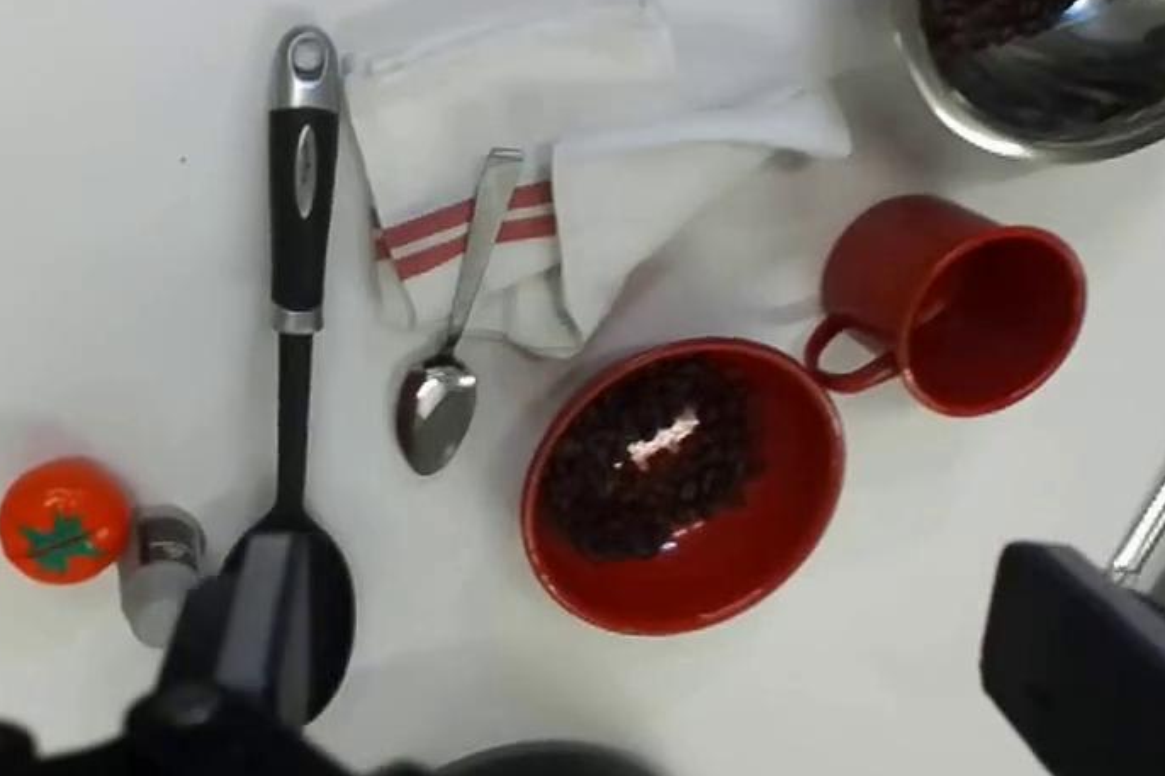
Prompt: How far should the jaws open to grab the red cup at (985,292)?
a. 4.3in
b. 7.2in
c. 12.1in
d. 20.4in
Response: a. 4.3in

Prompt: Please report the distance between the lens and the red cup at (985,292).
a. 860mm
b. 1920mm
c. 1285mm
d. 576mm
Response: d. 576mm

